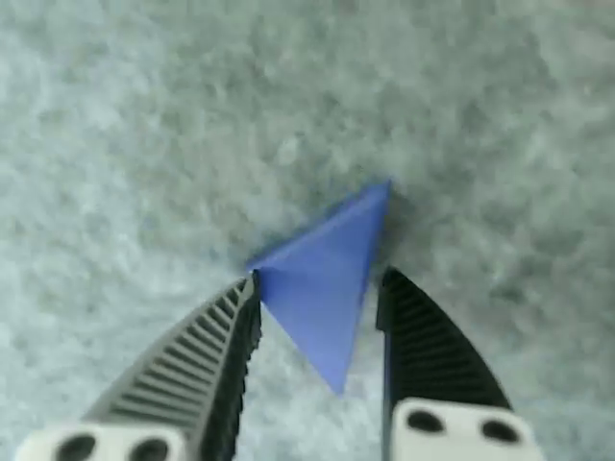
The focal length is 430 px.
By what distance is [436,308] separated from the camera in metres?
0.11

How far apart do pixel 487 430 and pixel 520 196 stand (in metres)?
0.06

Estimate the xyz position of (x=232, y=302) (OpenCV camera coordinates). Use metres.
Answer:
(-0.019, 0.018, 0.114)

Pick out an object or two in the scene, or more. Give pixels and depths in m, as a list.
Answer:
- blue triangle (327, 254): 0.114 m

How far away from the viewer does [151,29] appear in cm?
10.2

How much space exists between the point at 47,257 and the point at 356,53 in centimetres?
10.2

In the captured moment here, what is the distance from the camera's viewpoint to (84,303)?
0.13 m

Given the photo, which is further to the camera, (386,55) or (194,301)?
(194,301)

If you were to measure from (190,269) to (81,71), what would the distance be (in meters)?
0.06

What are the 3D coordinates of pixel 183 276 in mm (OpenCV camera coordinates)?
(-36, 13, 126)

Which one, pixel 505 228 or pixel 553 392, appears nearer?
pixel 505 228

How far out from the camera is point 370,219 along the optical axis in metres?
0.11

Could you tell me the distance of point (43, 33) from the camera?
102 millimetres

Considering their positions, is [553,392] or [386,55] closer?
[386,55]

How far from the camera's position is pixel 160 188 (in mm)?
116

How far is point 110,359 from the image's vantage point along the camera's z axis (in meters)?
0.14

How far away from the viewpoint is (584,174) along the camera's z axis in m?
0.11

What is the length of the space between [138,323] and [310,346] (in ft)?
0.17
